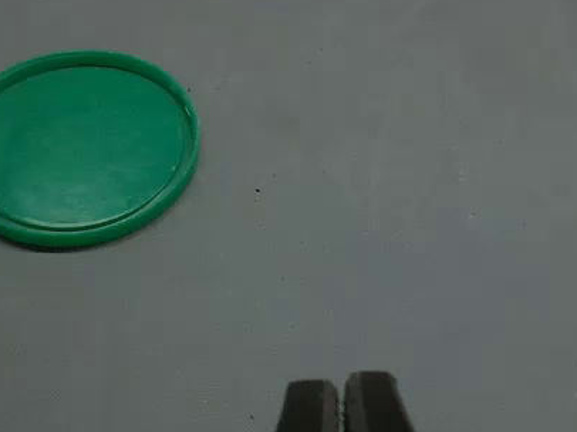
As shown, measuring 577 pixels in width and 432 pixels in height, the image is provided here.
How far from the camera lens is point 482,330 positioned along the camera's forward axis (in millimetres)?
267

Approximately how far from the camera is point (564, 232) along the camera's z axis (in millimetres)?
289

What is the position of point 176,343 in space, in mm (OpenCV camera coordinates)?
(-34, 39, 265)

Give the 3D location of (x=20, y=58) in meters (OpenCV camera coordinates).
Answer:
(-0.105, -0.062, 0.342)

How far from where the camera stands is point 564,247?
0.936 ft

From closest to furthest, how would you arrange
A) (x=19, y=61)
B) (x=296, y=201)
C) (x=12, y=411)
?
(x=12, y=411), (x=296, y=201), (x=19, y=61)

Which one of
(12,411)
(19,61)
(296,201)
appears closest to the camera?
(12,411)

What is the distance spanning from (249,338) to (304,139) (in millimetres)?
85

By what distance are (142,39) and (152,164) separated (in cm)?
7.2

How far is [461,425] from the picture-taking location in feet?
0.81

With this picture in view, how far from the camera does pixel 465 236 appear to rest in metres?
0.29

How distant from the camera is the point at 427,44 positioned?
0.35 meters

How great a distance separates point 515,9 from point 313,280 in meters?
0.16

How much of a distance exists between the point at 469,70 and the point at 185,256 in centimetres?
13.7

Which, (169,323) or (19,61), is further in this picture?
(19,61)

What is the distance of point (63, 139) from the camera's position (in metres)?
0.31

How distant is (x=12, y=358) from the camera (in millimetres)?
262

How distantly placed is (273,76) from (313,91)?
0.02 m

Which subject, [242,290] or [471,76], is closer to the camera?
[242,290]

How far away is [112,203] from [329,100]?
0.09 m

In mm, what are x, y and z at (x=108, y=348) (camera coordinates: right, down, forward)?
(-54, 40, 264)

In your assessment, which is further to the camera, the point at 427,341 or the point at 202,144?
the point at 202,144

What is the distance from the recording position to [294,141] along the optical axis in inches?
12.42
